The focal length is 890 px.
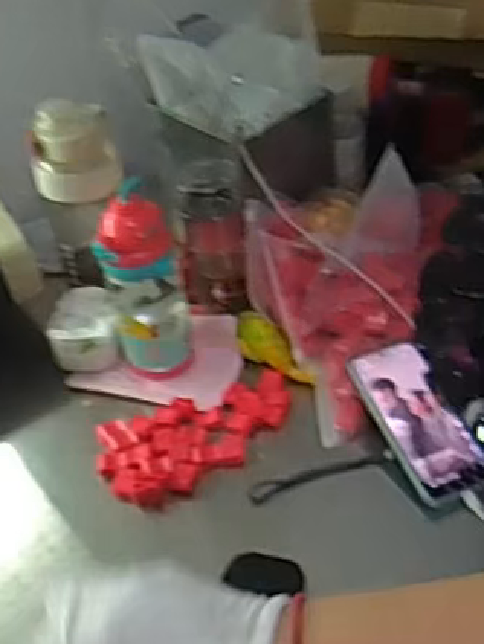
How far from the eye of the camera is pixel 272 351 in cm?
92.7

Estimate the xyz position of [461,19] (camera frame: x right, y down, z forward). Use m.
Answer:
(0.273, -0.376, 1.075)

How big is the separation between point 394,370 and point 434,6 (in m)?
0.51

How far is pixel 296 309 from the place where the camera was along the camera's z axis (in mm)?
903

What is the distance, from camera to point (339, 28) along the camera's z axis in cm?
112.5

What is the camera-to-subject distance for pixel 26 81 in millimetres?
1090

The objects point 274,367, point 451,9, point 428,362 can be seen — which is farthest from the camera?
point 451,9

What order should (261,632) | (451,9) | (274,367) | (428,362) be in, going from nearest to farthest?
1. (261,632)
2. (428,362)
3. (274,367)
4. (451,9)

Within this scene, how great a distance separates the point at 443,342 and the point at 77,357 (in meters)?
0.39

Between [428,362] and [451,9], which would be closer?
[428,362]

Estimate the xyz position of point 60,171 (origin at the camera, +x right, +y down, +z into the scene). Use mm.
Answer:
(-186, -154, 911)

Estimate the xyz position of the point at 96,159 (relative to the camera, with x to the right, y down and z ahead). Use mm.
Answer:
(-151, -170, 924)

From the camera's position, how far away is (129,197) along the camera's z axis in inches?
33.21

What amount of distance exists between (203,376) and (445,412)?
26.0 centimetres

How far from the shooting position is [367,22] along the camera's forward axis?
1.11 m

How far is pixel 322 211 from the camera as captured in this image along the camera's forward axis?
3.284 feet

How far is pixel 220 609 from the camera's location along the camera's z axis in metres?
0.39

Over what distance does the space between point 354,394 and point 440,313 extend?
0.15 metres

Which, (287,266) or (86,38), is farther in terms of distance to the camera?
(86,38)

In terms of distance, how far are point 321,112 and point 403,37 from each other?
0.21m

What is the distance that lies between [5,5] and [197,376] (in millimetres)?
496

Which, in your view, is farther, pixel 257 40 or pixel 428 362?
pixel 257 40

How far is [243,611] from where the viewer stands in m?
0.39
